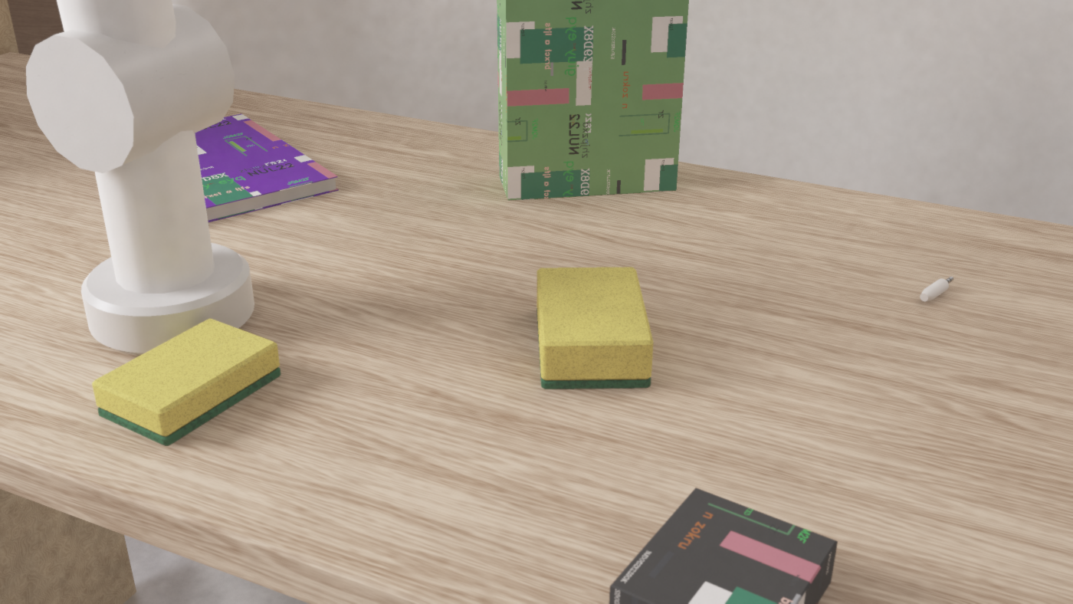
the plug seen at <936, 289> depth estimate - 78 centimetres.
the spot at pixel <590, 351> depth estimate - 67 centimetres.
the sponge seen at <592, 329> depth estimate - 68 centimetres.
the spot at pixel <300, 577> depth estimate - 55 centimetres.
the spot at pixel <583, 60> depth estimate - 90 centimetres.
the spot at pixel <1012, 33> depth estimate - 104 centimetres.
